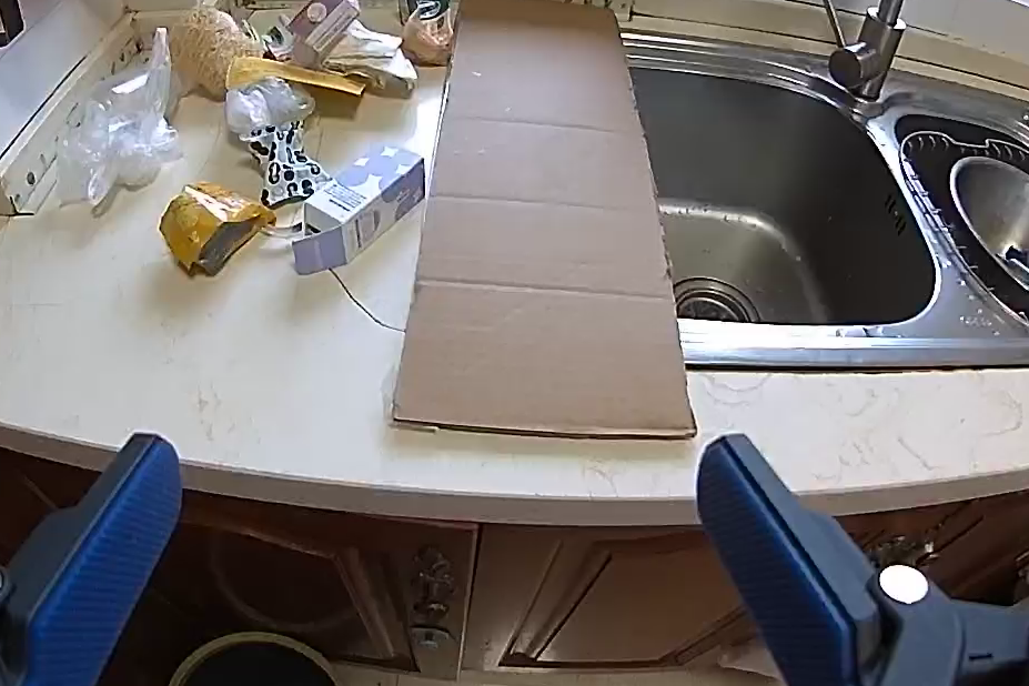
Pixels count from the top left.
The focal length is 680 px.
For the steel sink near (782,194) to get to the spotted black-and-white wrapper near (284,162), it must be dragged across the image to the left.
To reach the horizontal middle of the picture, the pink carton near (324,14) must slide right.
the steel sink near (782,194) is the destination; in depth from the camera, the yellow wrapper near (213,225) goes farther
